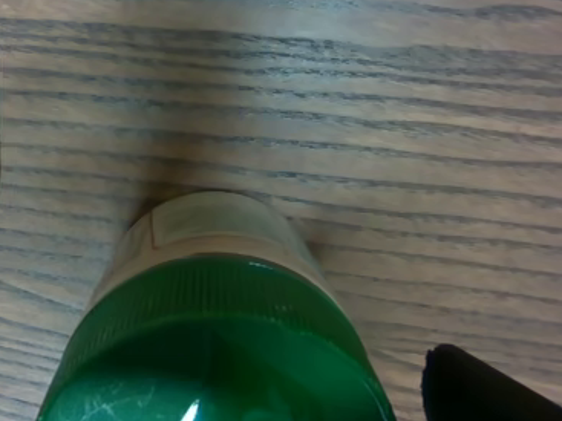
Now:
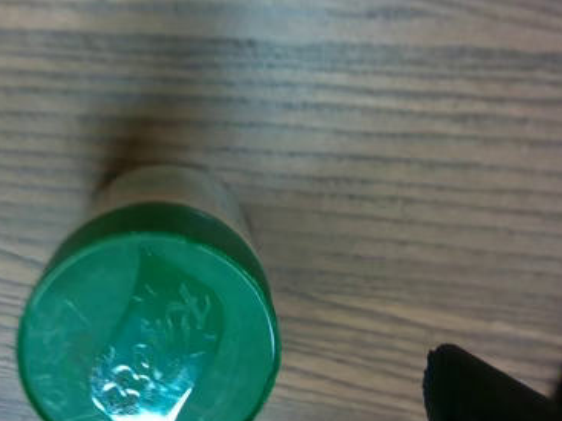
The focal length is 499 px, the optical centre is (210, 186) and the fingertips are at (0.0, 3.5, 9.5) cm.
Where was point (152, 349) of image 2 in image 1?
out of view
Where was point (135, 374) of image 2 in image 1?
out of view
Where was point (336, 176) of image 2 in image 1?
[425, 212]
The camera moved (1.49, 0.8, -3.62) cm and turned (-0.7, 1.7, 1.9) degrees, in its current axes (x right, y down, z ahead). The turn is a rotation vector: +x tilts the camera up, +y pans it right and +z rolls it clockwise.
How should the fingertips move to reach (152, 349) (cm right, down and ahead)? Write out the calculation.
Match in image 1: out of view, so can't triangulate
Depth ≈ 11.4 cm
Right of the camera = (x − centre x) × depth / focal length = (152 − 210) × 11.4 / 499 = -1.3 cm
Down from the camera = (y − centre y) × depth / focal length = (349 − 186) × 11.4 / 499 = 3.7 cm
From the fingertips = (right, down, depth) − fingertips = (-1.3, 3.7, 11.4) − (0.0, 3.5, 9.5) = (-1.3, 0.2, 1.9) cm
Between the fingers? no
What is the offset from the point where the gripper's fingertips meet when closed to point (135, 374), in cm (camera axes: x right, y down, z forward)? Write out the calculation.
Match in image 1: out of view, so can't triangulate
Depth ≈ 11.5 cm
Right of the camera = (x − centre x) × depth / focal length = (135 − 210) × 11.5 / 499 = -1.7 cm
Down from the camera = (y − centre y) × depth / focal length = (374 − 186) × 11.5 / 499 = 4.3 cm
From the fingertips = (right, down, depth) − fingertips = (-1.7, 4.3, 11.5) − (0.0, 3.5, 9.5) = (-1.7, 0.8, 2.0) cm
Between the fingers? maybe
